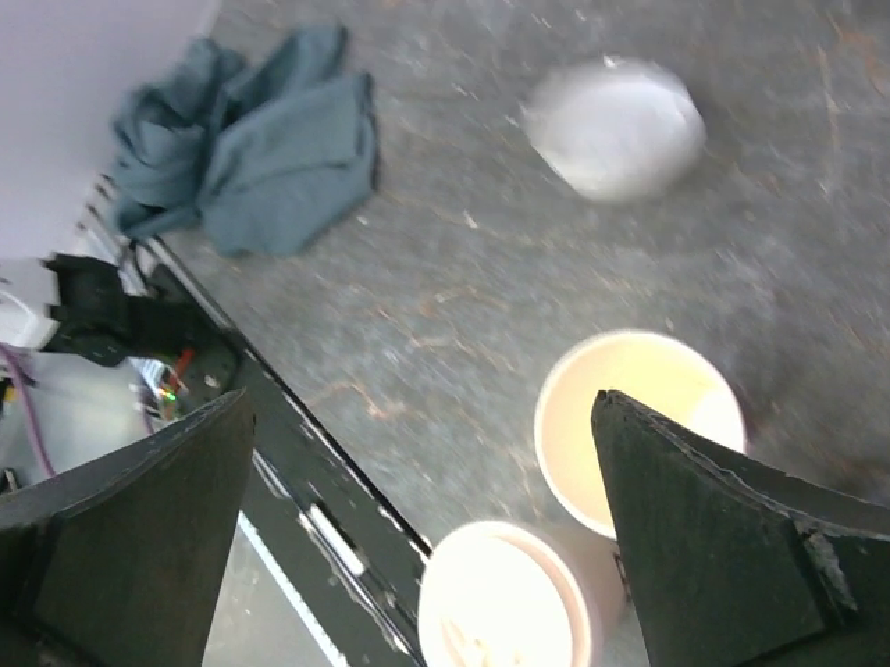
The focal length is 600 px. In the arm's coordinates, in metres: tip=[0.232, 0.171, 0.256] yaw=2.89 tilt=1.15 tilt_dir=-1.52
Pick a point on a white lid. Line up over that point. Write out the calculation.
White lid: pixel (494, 619)
Where the gripper would land: (661, 423)
Error right in the picture ≈ -0.052 m
Error up in the picture ≈ -0.090 m
Picture right, in the arm's axes = (cos(yaw), sin(yaw)) = (cos(2.89), sin(2.89)) = (-0.969, 0.249)
Picture up, in the arm's axes = (-sin(yaw), cos(yaw)) = (-0.249, -0.969)
Move = error right × picture right + error up × picture up = -0.052 × (-0.969, 0.249) + (-0.090) × (-0.249, -0.969) = (0.073, 0.074) m
New position = tip + move = (0.232, 0.171) + (0.073, 0.074) = (0.305, 0.245) m
Length of the move = √(0.073² + 0.074²) = 0.104 m
Lined up before moving (within 0.02 m)? 0.104 ≥ 0.02, so no
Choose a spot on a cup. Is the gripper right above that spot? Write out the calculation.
Cup: pixel (633, 361)
Where the gripper would land: (661, 423)
Error right in the picture ≈ 0.011 m, after correcting for the viewing angle (in raw pixels, the point is left of the landing spot)
Error up in the picture ≈ 0.026 m
Picture right, in the arm's axes = (cos(yaw), sin(yaw)) = (cos(2.89), sin(2.89)) = (-0.969, 0.249)
Picture up, in the arm's axes = (-sin(yaw), cos(yaw)) = (-0.249, -0.969)
Move = error right × picture right + error up × picture up = 0.011 × (-0.969, 0.249) + 0.026 × (-0.249, -0.969) = (-0.017, -0.022) m
New position = tip + move = (0.232, 0.171) + (-0.017, -0.022) = (0.215, 0.149) m
Length of the move = √((-0.017)² + (-0.022)²) = 0.028 m
Lined up (within 0.02 m)? 0.028 ≥ 0.02, so no
